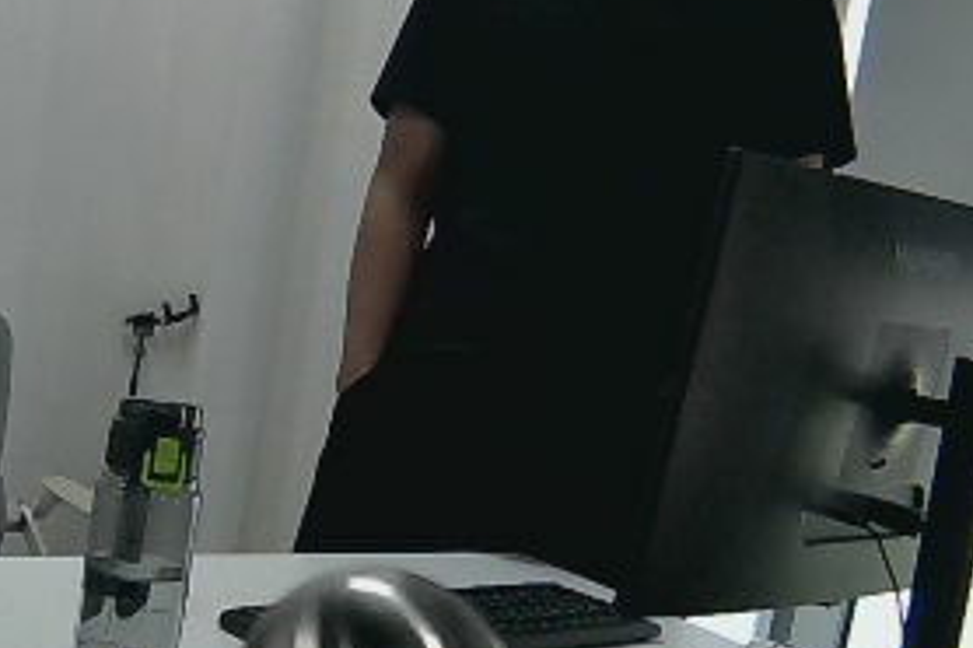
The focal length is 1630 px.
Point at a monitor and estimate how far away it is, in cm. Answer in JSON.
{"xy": [820, 446], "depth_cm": 119.6}
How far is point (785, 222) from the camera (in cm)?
110.0
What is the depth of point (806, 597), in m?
1.238
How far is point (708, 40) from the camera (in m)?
1.714
